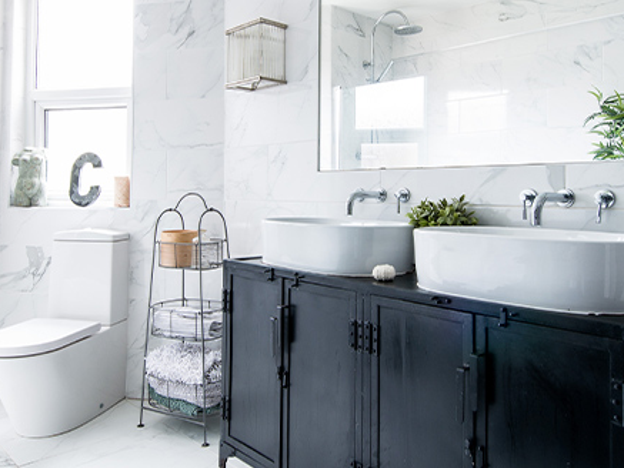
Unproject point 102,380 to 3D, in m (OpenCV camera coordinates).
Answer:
(-1.03, 0.71, 2.82)

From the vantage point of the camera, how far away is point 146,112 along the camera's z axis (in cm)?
293

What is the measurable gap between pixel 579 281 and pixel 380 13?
4.27 ft

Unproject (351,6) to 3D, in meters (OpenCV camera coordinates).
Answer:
(0.15, -0.90, 2.16)

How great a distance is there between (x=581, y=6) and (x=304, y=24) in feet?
3.68

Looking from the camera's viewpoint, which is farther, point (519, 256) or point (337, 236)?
point (337, 236)

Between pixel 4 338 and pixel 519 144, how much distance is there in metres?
2.22

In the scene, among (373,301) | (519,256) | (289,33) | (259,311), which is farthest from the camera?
(289,33)

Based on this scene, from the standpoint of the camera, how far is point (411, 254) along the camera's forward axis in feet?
5.82

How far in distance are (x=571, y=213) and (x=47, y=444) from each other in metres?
2.30

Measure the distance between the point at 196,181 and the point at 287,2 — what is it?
1.01 meters

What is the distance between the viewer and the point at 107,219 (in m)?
3.02

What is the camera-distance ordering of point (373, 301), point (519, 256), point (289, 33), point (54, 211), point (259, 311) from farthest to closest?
point (54, 211), point (289, 33), point (259, 311), point (373, 301), point (519, 256)

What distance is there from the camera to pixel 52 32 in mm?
3194

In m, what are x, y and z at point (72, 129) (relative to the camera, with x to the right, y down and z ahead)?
(-1.41, -0.62, 3.22)

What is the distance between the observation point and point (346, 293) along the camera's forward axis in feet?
5.42

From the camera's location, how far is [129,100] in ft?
10.2

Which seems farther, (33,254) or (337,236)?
(33,254)

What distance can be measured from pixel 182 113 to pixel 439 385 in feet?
6.59

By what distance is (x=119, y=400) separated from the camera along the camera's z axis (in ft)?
9.82

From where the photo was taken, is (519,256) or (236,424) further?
(236,424)

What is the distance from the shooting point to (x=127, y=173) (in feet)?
10.2

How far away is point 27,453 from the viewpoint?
243 centimetres
